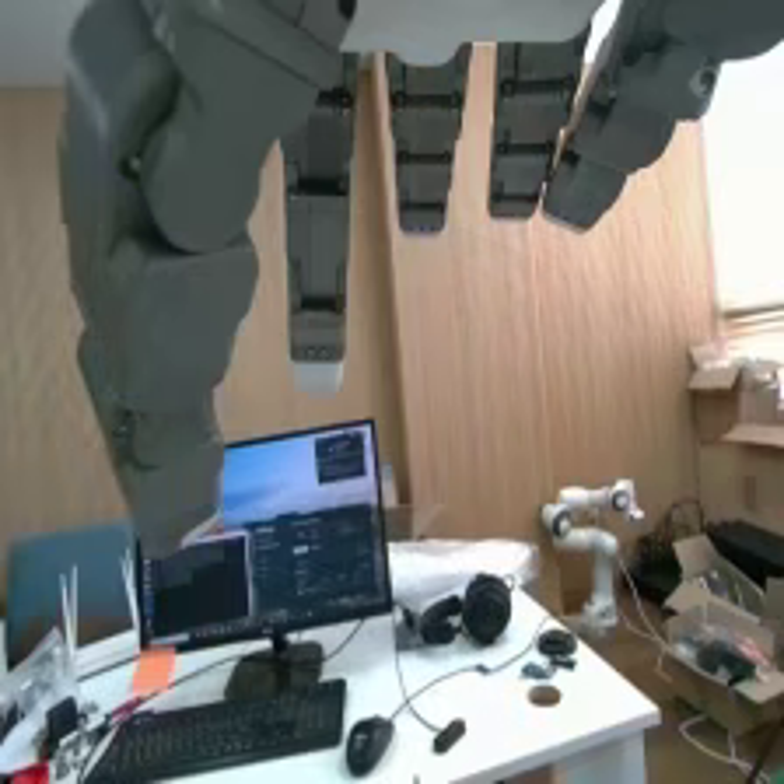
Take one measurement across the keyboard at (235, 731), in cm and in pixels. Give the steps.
Actual size ~ 43.4 cm
Edge pixels: (102, 756), (340, 713)
Apparent size = sqrt((340 - 102)**2 + (756 - 713)**2) = 242 px
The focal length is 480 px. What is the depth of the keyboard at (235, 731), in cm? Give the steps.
Distance from the camera = focal length * actual size / apparent size = 480 * 43.4 / 242 = 86.1 cm
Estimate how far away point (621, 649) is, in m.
2.474
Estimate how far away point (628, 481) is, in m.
2.770
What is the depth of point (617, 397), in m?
2.996
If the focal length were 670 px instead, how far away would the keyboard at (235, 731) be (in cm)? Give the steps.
Distance from the camera = focal length * actual size / apparent size = 670 * 43.4 / 242 = 120.2 cm
